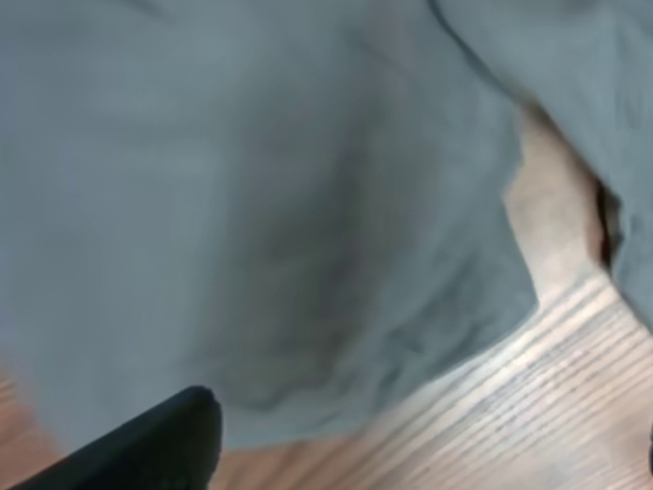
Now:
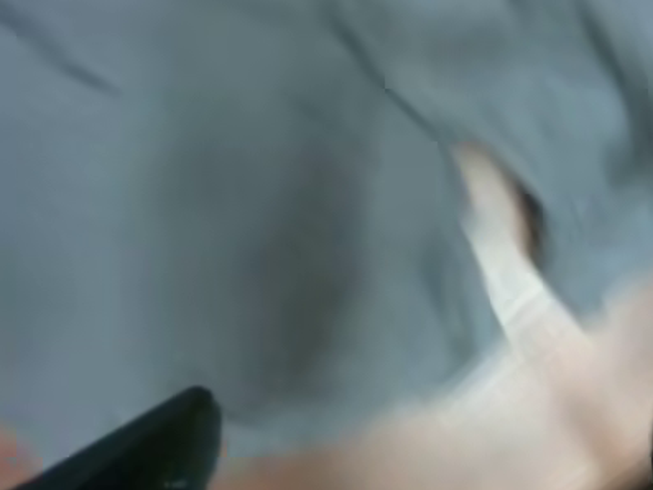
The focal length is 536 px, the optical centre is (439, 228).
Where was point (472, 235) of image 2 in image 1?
[539, 226]
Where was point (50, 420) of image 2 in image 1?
[76, 388]
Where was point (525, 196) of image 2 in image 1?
[599, 189]
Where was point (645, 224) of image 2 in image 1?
out of view
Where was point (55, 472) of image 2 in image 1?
on the gripper
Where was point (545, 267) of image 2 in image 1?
[620, 268]
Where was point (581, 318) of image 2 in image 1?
out of view
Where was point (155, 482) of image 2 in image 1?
on the gripper
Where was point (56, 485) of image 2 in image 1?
on the gripper
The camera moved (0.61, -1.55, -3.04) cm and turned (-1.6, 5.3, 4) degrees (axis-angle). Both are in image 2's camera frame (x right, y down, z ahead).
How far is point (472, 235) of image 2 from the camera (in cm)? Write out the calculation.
Same point in image 1: (539, 226)
Lens distortion: small
Without the rotation = (539, 226) rotated by (1.6, -5.3, -4) degrees = (488, 206)
Disparity in y = 206 - 235 = -29 px
Pixels from centre = 206 - 228 = -22 px
Depth = (focal length * move down - pixels from centre * move ahead) / disparity = (536 * (-1.55) - (-22) * (-3.04)) / (-29) = (-830.8 - 66.88) / (-29) = -897.68 / (-29) = 31.0 cm
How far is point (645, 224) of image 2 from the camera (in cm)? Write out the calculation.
Same point in image 1: out of view, so can't triangulate
Estimated depth ≈ 32.1 cm
